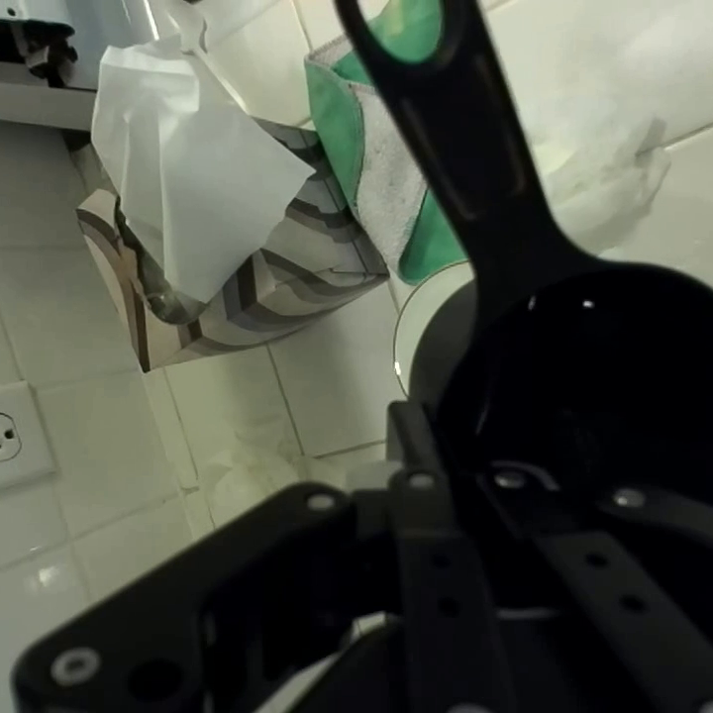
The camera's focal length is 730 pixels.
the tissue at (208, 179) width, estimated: 10.8 cm
